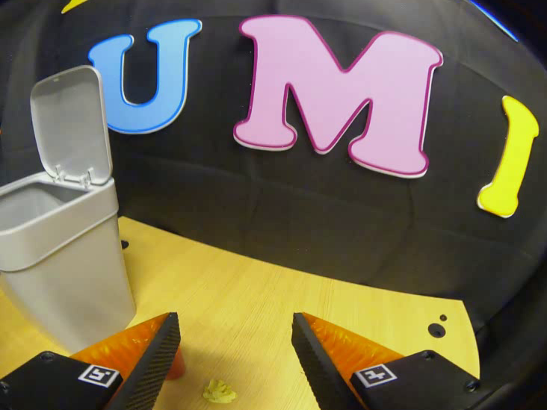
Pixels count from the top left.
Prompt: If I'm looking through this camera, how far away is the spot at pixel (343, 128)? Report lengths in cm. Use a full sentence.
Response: In camera coordinates, the spot at pixel (343, 128) has a depth of 41.6 centimeters.

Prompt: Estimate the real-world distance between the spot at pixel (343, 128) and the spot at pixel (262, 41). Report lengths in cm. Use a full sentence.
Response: The distance of the spot at pixel (343, 128) from the spot at pixel (262, 41) is about 23.7 centimeters.

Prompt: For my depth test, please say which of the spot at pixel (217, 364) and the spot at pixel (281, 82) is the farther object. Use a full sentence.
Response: As for the spot at pixel (217, 364) and the spot at pixel (281, 82), the farther away is the spot at pixel (281, 82).

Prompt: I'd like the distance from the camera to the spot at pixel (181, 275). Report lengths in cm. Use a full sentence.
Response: Measured from the camera, the spot at pixel (181, 275) is 50.3 centimeters away.

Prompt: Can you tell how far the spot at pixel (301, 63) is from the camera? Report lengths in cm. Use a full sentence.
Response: Measured from the camera, the spot at pixel (301, 63) is 35.6 centimeters away.

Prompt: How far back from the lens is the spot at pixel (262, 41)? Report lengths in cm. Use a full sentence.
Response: As far as I can tell, the spot at pixel (262, 41) is 33.7 centimeters from the camera.

